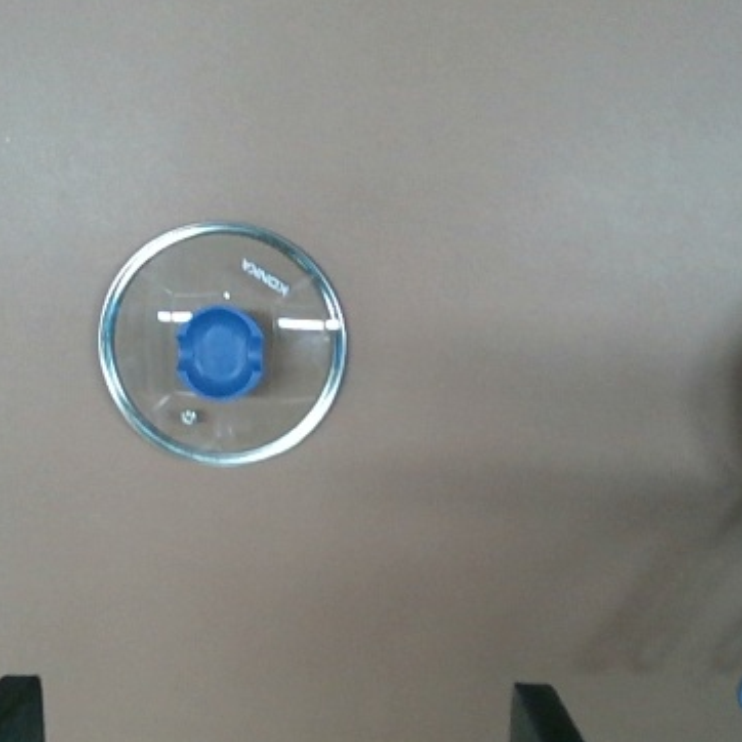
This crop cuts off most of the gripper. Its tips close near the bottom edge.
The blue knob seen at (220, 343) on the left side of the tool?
Yep.
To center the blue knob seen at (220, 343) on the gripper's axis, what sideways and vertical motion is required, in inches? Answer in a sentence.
In the gripper's own frame, pointing the fingers straight at the blue knob seen at (220, 343) calls for a shift of 2.3 in left and 3.4 in up.
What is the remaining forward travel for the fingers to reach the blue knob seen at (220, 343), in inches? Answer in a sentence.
The along-axis distance from the fingertips to the blue knob seen at (220, 343) works out to 14.0 in.
